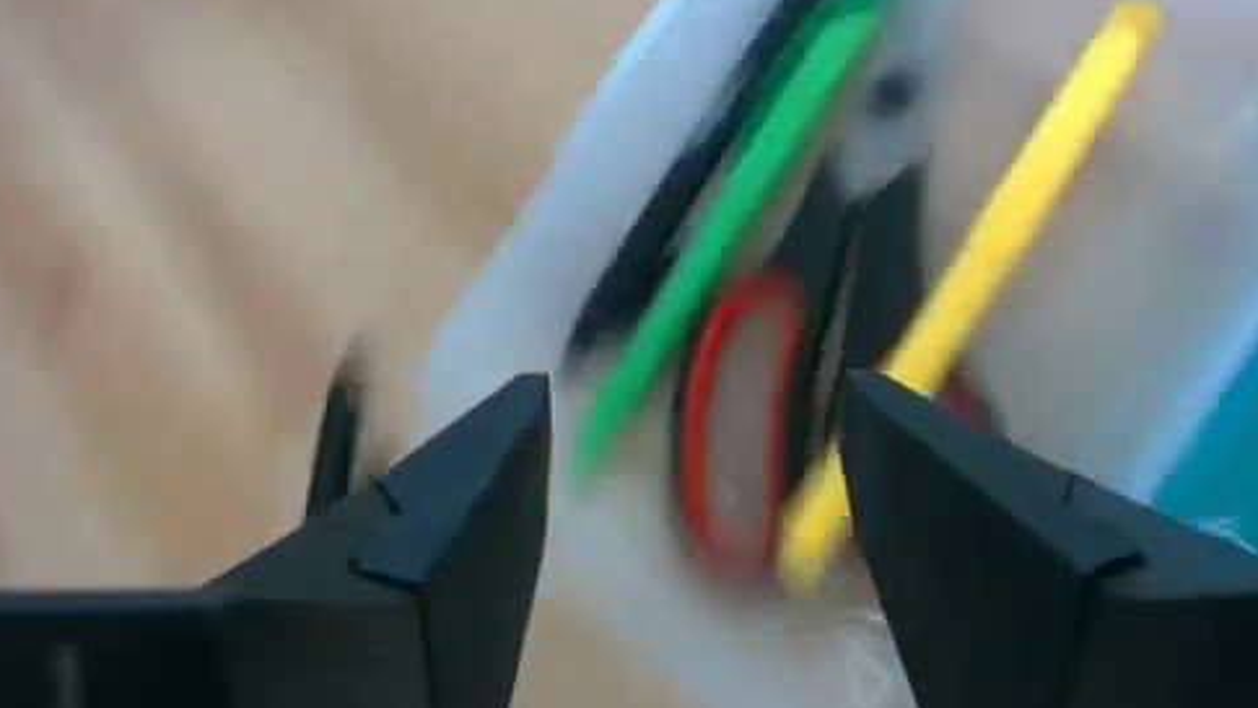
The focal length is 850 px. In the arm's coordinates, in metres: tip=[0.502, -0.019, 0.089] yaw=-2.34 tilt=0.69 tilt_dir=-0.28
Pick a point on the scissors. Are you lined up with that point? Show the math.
Scissors: at (802, 325)
Where the gripper would land, going straight down: (822, 447)
Error right in the image ~ -0.004 m
Error up in the image ~ 0.028 m
Image right, in the arm's axes = (cos(yaw), sin(yaw)) = (cos(-2.34), sin(-2.34)) = (-0.696, -0.718)
Image up, in the arm's axes = (-sin(yaw), cos(yaw)) = (0.718, -0.696)
Move = error right * image right + error up * image up = -0.004 * (-0.696, -0.718) + 0.028 * (0.718, -0.696) = (0.023, -0.017) m
New position = tip + move = (0.502, -0.019) + (0.023, -0.017) = (0.525, -0.036) m
Distance to move = sqrt(0.023**2 + (-0.017)**2) = 0.029 m
Lined up (within 0.02 m)? 0.029 >= 0.02, so no
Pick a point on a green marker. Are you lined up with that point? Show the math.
Green marker: at (836, 35)
Where the gripper would land, going straight down: (822, 447)
Error right in the image ~ 0.009 m
Error up in the image ~ 0.096 m
Image right, in the arm's axes = (cos(yaw), sin(yaw)) = (cos(-2.34), sin(-2.34)) = (-0.696, -0.718)
Image up, in the arm's axes = (-sin(yaw), cos(yaw)) = (0.718, -0.696)
Move = error right * image right + error up * image up = 0.009 * (-0.696, -0.718) + 0.096 * (0.718, -0.696) = (0.063, -0.073) m
New position = tip + move = (0.502, -0.019) + (0.063, -0.073) = (0.565, -0.092) m
Distance to move = sqrt(0.063**2 + (-0.073)**2) = 0.096 m
Lined up (within 0.02 m)? 0.096 >= 0.02, so no
